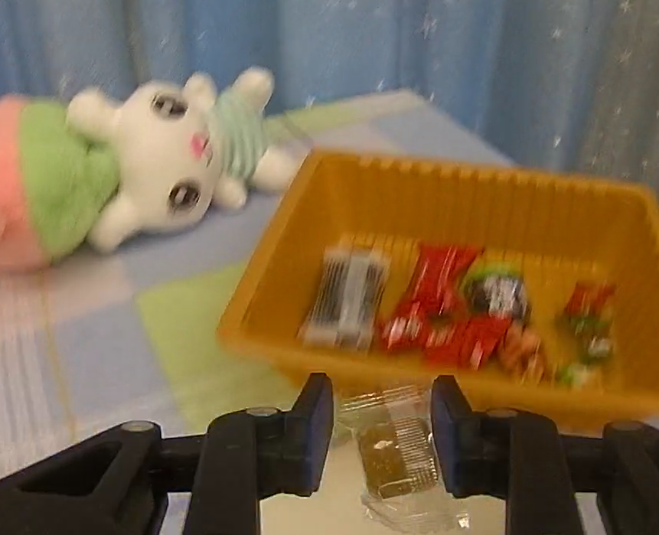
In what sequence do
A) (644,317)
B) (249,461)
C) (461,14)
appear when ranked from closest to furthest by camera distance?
(249,461) < (644,317) < (461,14)

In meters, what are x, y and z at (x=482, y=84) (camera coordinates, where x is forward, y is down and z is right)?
(0.903, -0.308, 0.254)

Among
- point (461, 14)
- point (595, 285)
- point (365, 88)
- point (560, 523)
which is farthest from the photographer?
point (461, 14)

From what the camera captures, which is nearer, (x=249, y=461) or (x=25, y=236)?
(x=249, y=461)

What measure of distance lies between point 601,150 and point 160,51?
3.278 feet

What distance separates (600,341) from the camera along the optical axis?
0.348 meters

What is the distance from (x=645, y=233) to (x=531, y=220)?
9.1 centimetres

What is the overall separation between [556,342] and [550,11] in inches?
24.51

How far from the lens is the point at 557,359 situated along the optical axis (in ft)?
1.168

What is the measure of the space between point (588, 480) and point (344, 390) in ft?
0.785

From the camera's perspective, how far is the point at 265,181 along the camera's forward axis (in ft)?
1.686

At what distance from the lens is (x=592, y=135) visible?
1.165 m

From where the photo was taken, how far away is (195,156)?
449mm

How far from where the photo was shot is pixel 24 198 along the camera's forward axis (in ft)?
1.230

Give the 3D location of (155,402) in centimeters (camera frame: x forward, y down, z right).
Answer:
(34.5, 8.5, -11.1)

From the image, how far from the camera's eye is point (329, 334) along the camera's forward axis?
1.177 feet

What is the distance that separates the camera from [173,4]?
22.84 inches

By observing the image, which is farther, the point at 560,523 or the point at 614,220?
the point at 614,220

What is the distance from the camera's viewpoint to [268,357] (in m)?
0.289

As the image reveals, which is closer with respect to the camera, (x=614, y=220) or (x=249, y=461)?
(x=249, y=461)

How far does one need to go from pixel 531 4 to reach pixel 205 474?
0.889m

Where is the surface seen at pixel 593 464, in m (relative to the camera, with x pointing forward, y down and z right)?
(0.089, 0.035, 0.046)

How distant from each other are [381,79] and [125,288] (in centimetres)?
46.0
